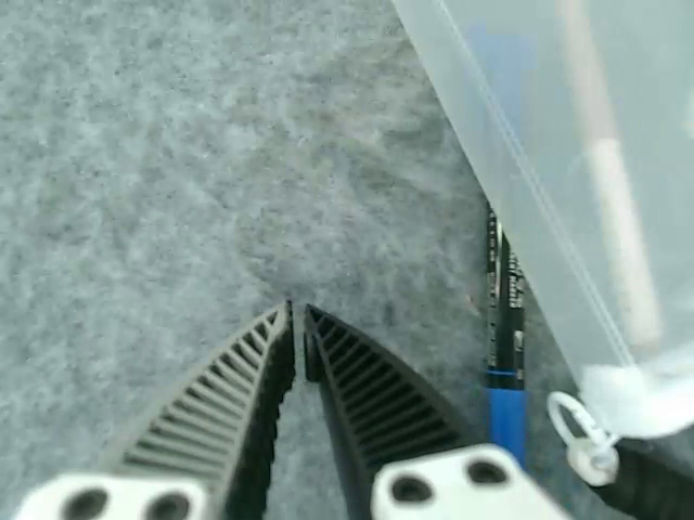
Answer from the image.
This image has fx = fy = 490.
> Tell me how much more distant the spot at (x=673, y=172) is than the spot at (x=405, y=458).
roughly 68 mm
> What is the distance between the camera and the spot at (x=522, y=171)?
roughly 149 mm
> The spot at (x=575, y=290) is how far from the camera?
roughly 142 mm
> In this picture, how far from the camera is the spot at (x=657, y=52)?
roughly 158 mm
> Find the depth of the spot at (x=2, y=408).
roughly 141 mm
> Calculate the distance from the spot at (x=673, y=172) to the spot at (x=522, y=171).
roughly 46 mm
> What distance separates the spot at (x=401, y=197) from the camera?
roughly 148 mm
